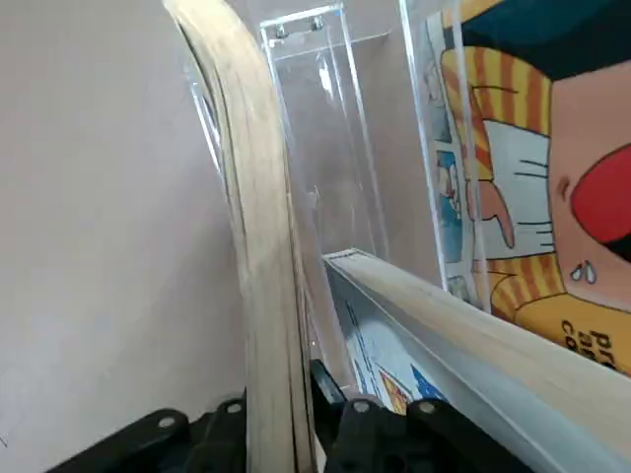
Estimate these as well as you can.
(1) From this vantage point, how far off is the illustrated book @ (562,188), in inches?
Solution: It's roughly 4.2 in from the lens.
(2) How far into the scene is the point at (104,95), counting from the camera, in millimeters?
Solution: Roughly 281 mm.
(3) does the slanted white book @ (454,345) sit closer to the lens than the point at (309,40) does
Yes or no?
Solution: Yes
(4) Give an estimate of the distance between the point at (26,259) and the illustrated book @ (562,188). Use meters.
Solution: 0.362 m or so.
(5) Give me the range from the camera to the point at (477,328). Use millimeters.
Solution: Looks like 133 mm.
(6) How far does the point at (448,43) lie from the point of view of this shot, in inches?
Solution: Maybe 5.2 in.
